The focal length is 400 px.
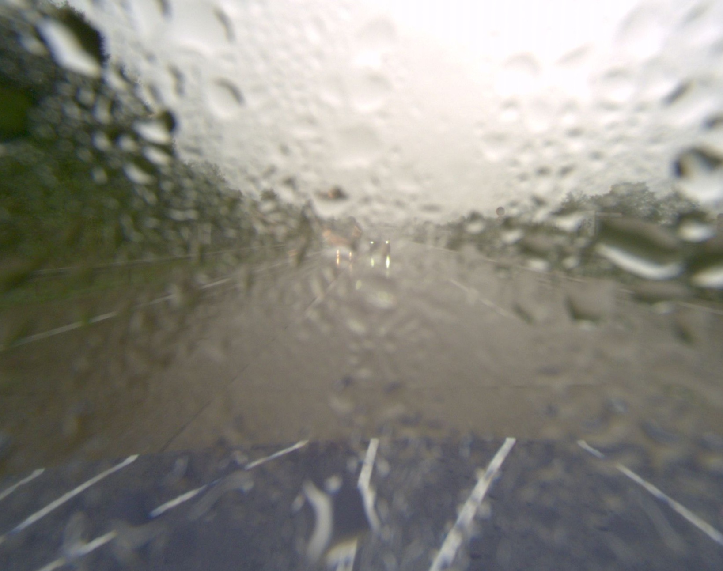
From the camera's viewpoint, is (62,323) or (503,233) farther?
(503,233)

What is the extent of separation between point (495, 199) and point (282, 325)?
2864 centimetres

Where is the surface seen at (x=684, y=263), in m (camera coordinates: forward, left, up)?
(10.07, -8.33, 0.58)

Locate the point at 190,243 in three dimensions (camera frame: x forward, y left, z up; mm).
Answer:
(30167, 12662, 3229)

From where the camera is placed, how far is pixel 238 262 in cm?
2553

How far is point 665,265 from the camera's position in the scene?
33.0 feet

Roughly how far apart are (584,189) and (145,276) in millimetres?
69464

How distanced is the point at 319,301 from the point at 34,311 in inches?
270

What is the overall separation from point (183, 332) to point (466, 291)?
7.10m

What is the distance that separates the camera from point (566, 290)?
35.4ft

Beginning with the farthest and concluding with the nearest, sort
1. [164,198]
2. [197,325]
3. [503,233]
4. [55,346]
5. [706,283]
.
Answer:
[164,198] → [503,233] → [706,283] → [197,325] → [55,346]

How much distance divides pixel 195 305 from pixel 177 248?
20716 millimetres

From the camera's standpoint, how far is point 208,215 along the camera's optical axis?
109 feet

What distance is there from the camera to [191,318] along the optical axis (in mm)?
8681

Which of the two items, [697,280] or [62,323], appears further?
[697,280]

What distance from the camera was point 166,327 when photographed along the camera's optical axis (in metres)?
7.87

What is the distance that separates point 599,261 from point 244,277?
13151 millimetres

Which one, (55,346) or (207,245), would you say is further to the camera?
(207,245)

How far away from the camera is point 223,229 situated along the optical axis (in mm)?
37356

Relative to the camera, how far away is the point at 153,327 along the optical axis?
7878 millimetres

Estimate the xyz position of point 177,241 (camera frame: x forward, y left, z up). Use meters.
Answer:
(28.72, 12.96, 3.25)

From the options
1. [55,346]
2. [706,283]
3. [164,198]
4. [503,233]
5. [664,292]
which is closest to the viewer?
[55,346]

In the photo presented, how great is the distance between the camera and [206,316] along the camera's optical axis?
342 inches
